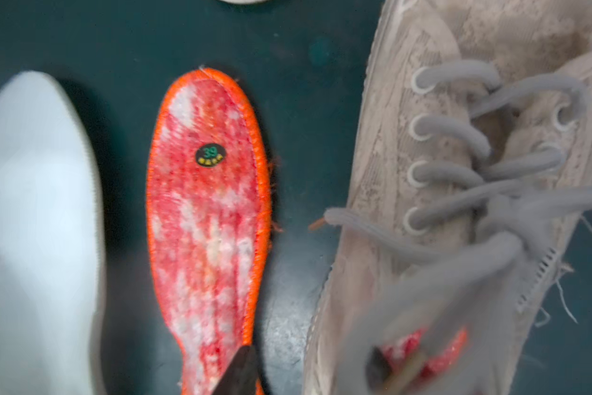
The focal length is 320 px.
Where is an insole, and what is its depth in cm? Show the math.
Location: (209, 183)
Endpoints: (150, 253), (267, 251)
Apparent span = √((267 - 150)² + (253 - 251)²) = 117 px
True span ≈ 6.8 cm
Distance from the camera = focal length · true span / apparent span = 320 · 6.8 / 117 = 18.6 cm
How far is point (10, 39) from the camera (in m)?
0.204
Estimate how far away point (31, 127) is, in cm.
18.4
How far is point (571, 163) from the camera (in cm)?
10.6
